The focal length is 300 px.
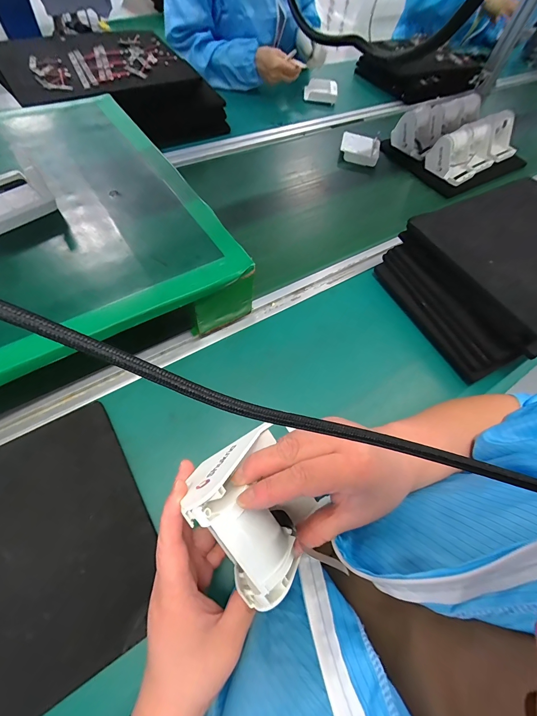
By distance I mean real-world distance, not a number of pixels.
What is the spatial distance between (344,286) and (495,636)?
46.7 cm

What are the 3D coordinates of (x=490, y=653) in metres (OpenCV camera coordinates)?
(0.114, 0.151, 0.155)

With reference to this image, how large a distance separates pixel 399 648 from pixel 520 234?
0.604m

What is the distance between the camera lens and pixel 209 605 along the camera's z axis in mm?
217

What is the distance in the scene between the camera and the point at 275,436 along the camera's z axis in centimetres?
26.1

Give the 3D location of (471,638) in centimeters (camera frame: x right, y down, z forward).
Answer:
(11.0, 15.2, 16.4)

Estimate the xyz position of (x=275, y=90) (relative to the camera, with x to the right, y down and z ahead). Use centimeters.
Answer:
(2.1, -76.3, 86.2)

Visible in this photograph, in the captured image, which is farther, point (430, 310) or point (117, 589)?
point (430, 310)

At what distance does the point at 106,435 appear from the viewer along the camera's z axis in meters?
0.367

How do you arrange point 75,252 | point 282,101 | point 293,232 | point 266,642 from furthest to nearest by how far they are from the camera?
point 282,101, point 293,232, point 75,252, point 266,642

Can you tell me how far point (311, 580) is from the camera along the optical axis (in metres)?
0.217

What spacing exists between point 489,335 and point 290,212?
0.464 meters

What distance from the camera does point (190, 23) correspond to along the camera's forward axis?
30.77 inches

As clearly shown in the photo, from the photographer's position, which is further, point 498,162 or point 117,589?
point 498,162

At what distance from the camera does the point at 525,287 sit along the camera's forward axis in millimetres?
449

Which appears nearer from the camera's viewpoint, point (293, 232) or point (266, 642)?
point (266, 642)

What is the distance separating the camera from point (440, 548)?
0.666 ft

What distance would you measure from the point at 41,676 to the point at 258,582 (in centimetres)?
24.2

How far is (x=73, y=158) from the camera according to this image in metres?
0.463

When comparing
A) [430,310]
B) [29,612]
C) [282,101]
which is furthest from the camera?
[282,101]

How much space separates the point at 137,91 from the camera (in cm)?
59.8

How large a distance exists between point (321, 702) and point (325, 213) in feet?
2.401

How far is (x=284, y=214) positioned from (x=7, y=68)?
583mm
